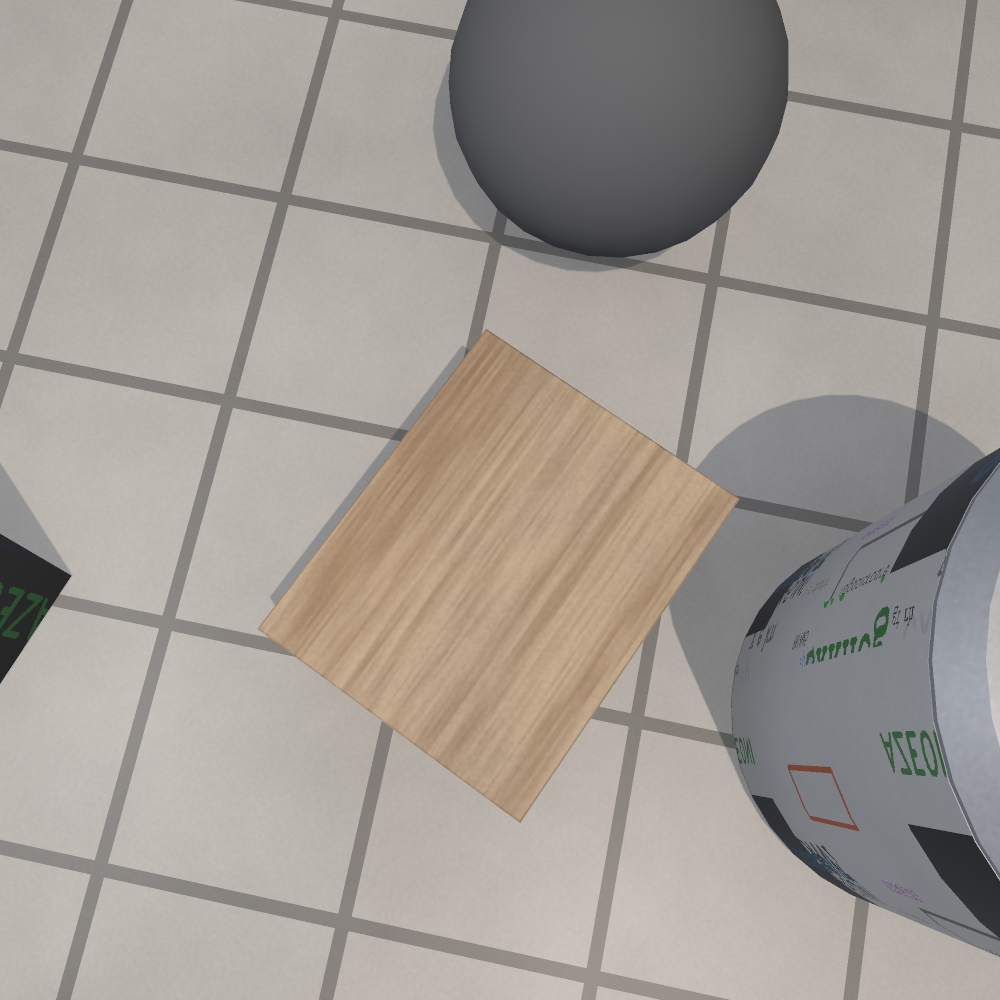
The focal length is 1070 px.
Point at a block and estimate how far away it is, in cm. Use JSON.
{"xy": [500, 572], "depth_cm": 18.3}
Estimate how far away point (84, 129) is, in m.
0.25
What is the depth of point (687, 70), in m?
0.18
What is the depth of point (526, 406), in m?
0.19
